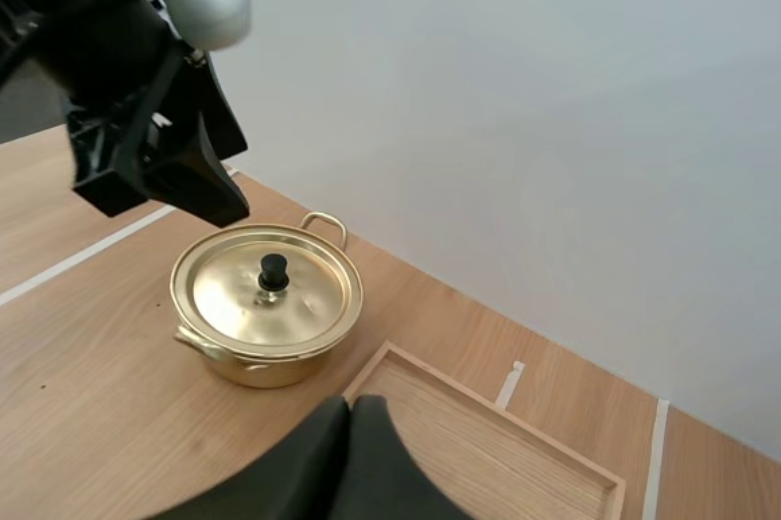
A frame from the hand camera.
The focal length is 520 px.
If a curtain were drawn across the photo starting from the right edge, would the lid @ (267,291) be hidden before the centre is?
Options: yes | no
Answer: no
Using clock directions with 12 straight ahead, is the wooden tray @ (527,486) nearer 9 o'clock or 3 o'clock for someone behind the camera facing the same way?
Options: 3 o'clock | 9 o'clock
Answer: 3 o'clock
